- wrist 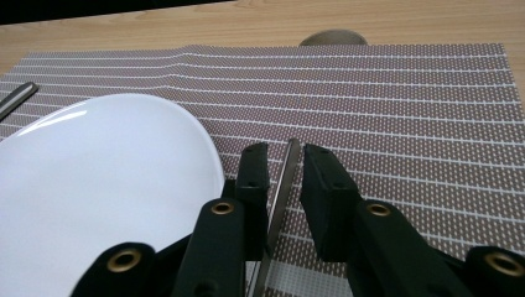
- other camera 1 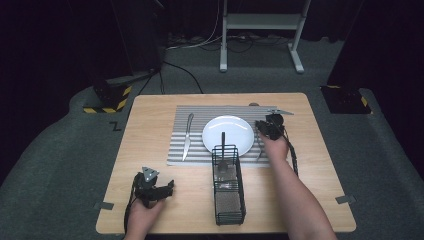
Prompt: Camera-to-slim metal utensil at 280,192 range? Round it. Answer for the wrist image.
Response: Roughly 12 cm

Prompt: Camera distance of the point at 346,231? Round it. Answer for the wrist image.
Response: Roughly 8 cm

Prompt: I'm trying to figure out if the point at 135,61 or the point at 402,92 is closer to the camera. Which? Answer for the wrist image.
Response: The point at 402,92

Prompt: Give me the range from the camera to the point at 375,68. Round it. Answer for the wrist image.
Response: Roughly 17 cm

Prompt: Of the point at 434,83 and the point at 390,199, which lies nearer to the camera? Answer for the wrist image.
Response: The point at 390,199

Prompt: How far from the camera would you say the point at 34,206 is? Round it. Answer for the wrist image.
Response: Roughly 17 cm

